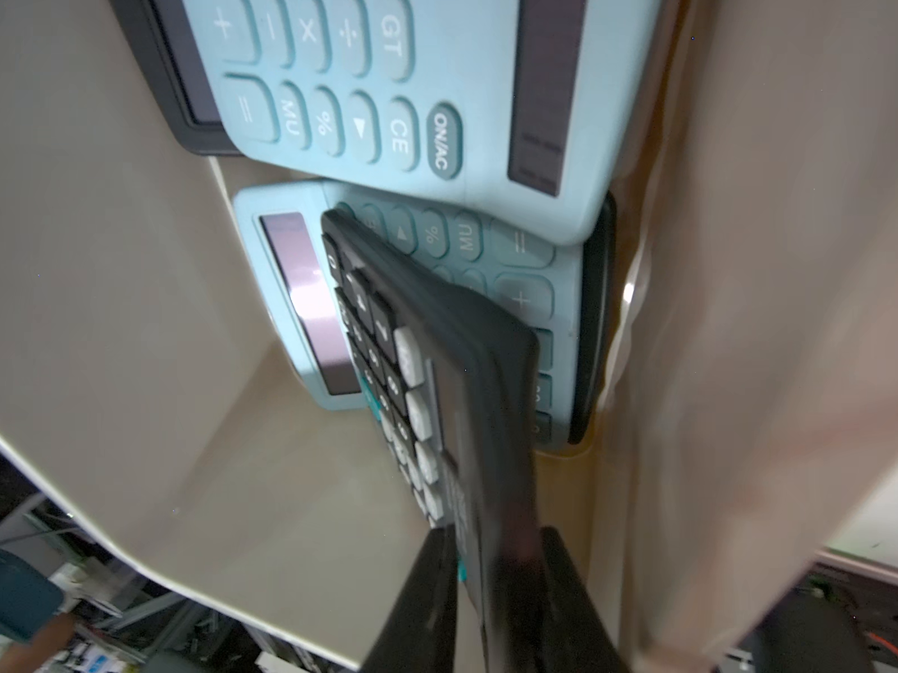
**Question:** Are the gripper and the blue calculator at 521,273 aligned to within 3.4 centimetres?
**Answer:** no

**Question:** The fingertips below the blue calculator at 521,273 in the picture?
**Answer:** yes

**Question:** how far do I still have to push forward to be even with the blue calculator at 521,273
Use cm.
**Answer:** about 7.3 centimetres

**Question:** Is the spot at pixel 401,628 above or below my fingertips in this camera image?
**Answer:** below

